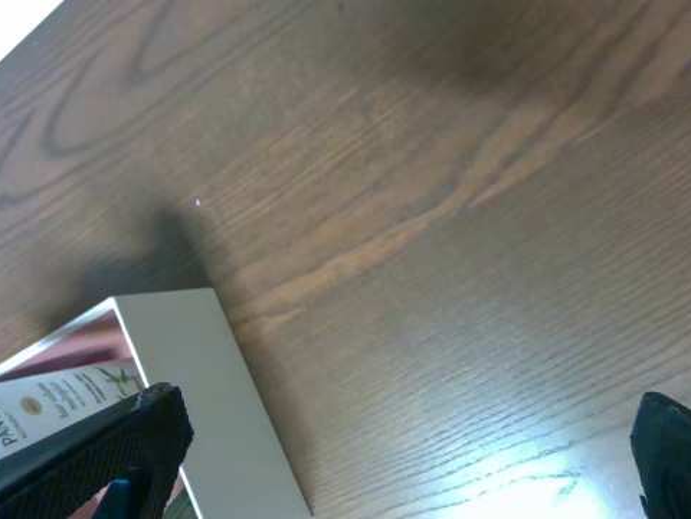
### Where's the white tube relative to the claw, left or right?
Left.

### how far do I still have to push forward to be even with the white tube
11 cm.

